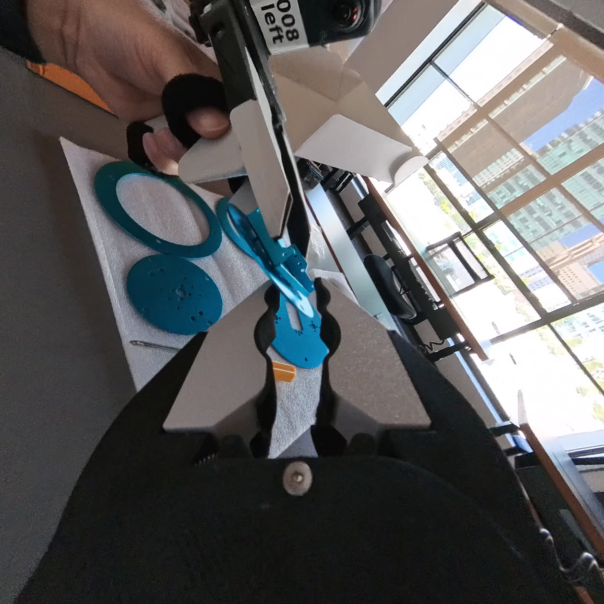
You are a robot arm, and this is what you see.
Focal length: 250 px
Of the two, the spot at (x=359, y=153) and the spot at (x=426, y=207), which one is farther back? Reply in plain English. The spot at (x=426, y=207) is further away.
Guess how far the spot at (x=392, y=351) is from the lens. Answer in millimeters. Reply in plain English. It's roughly 85 mm from the lens.
Estimate how far the spot at (x=494, y=273) lies from the spot at (x=374, y=175) in the physical scene. Answer in millimeters. Reply in plain English. I'd say 3193 mm.
For this image, is the camera closer to the spot at (x=374, y=175) or not, when compared with the spot at (x=548, y=385)? Reply YES or NO. YES
Report the depth value at the spot at (x=494, y=273). Answer in millimeters. Reply in plain English. 2948 mm, roughly.
Estimate the distance between the camera and the spot at (x=520, y=407). Answer in millimeters. Reply in plain English. 1158 mm.
